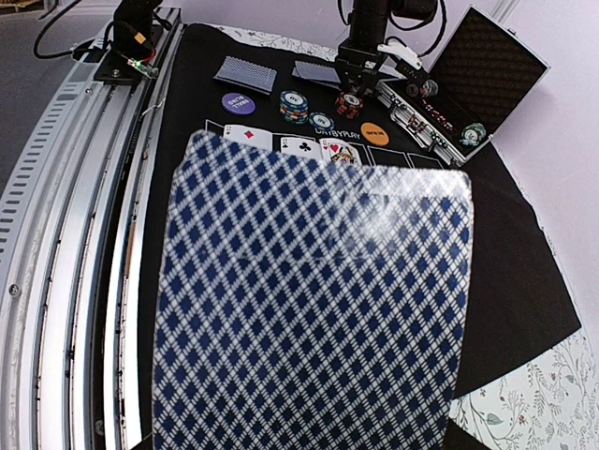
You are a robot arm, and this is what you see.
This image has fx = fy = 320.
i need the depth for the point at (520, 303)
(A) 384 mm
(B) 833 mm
(A) 384 mm
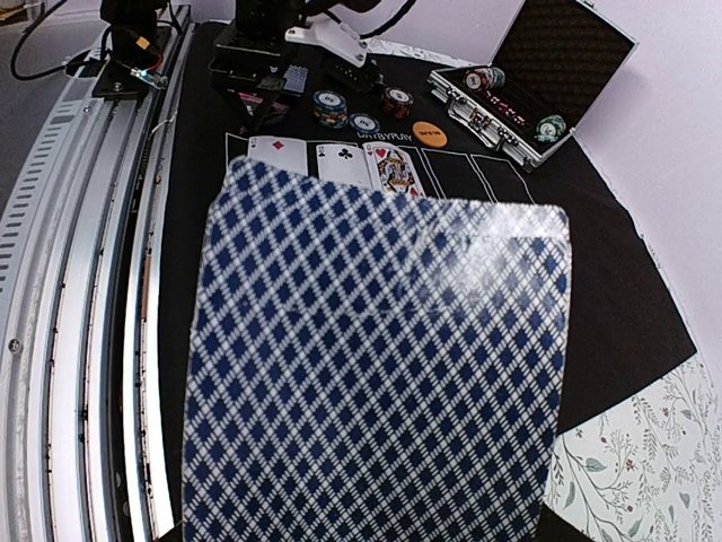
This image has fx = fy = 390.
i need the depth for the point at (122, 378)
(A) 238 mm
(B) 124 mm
(A) 238 mm
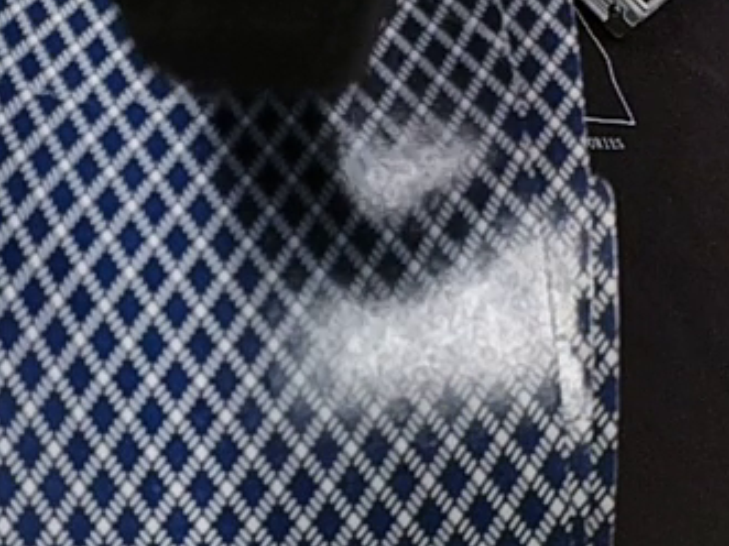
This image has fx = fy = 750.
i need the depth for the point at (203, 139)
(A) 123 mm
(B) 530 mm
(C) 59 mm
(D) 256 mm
(C) 59 mm
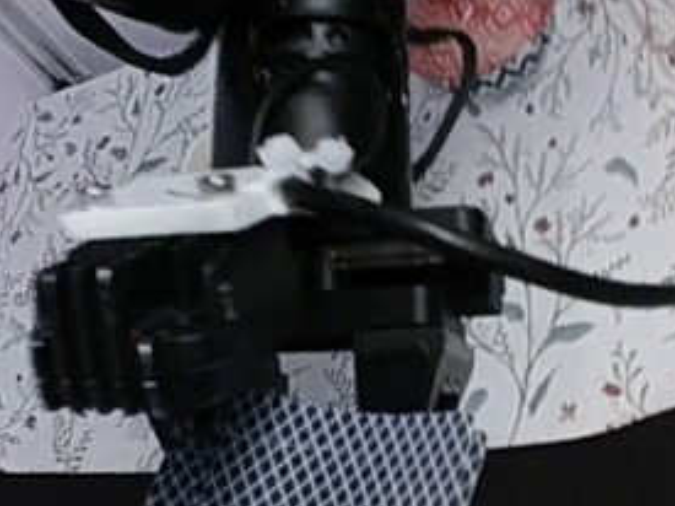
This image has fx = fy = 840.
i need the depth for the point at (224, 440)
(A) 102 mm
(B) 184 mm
(B) 184 mm
